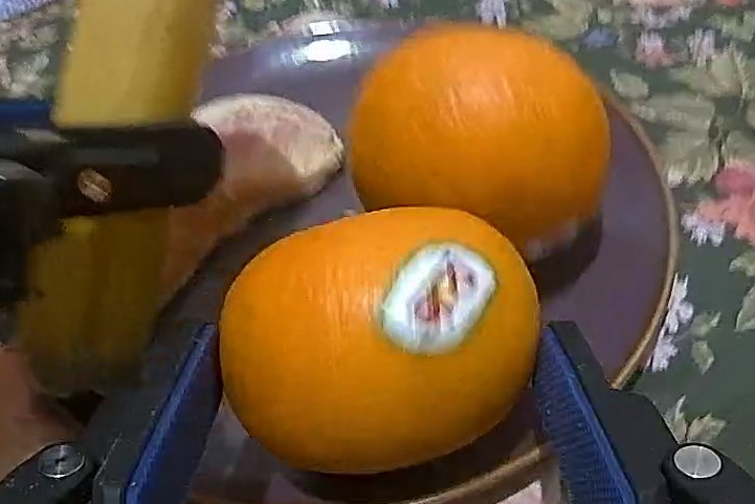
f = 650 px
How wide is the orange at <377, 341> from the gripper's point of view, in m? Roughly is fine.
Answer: 0.06
